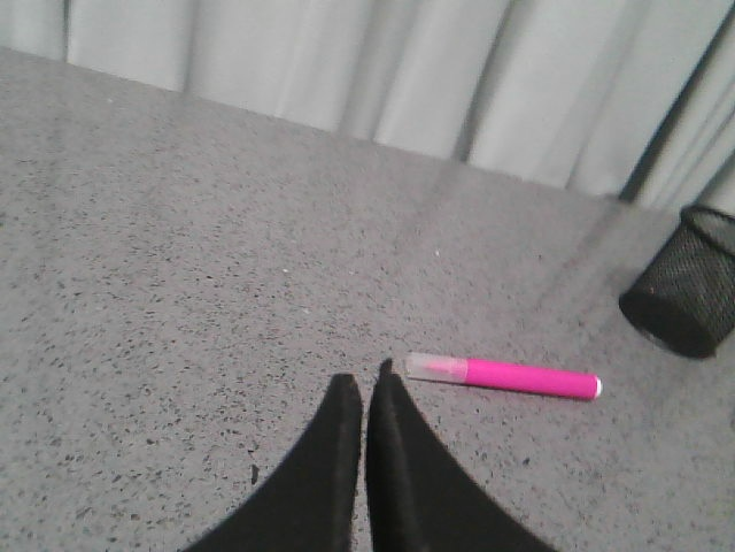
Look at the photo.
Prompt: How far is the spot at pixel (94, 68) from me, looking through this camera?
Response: 20.9 inches.

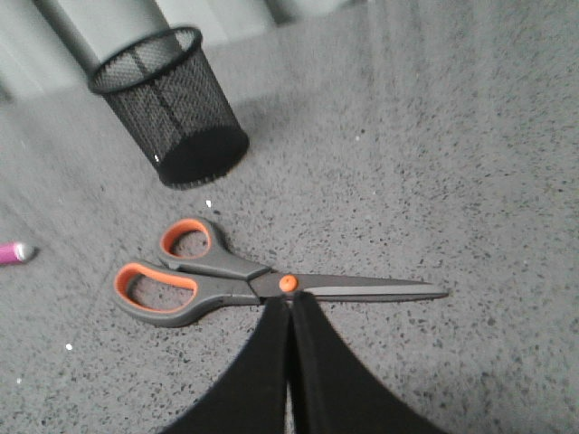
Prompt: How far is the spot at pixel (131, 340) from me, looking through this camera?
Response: 10.3 inches.

